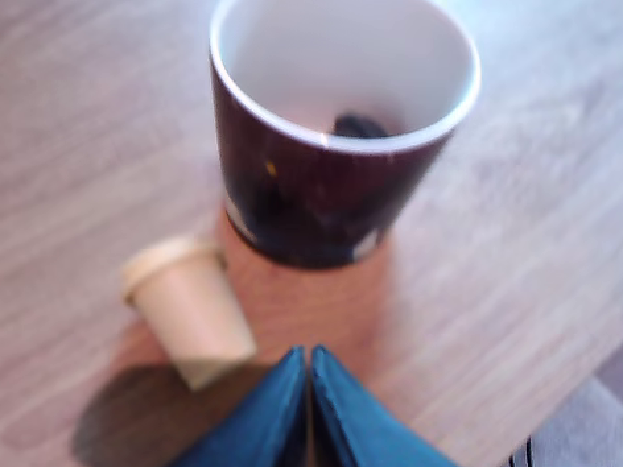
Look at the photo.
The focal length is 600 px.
[request] I want to know how far the space-print coffee cup at pixel (343, 111) is from the camera. Roughly is fine. Say it as you would aloud.
[reply] twenty-three centimetres
[request] camera to the cream-beige capsule at pixel (188, 311) distance pls
Roughly is fine. Say it as you would aloud.
[reply] eighteen centimetres
[request] Which one is deeper in the image, pixel (285, 207) or the wooden table at pixel (1, 136)?
[reply] the wooden table at pixel (1, 136)
[request] Let me know whether pixel (49, 133) is farther from the camera than 12 centimetres. Yes or no?
[reply] yes
[request] Which one is closer to the lens, pixel (236, 434) or pixel (491, 185), in this image?
[reply] pixel (236, 434)
[request] Give the depth of pixel (306, 31) relative to the camera. Roughly is fine. Say it as you would aloud.
[reply] twenty-one centimetres
[request] Does the camera see pixel (37, 54) at a greater distance than pixel (230, 453)? Yes or no?
[reply] yes
[request] Based on this photo, what's the distance between pixel (306, 31) and the cream-beige capsule at pixel (188, 311)? Roughly is fine. Say it as you would aloud.
[reply] eleven centimetres
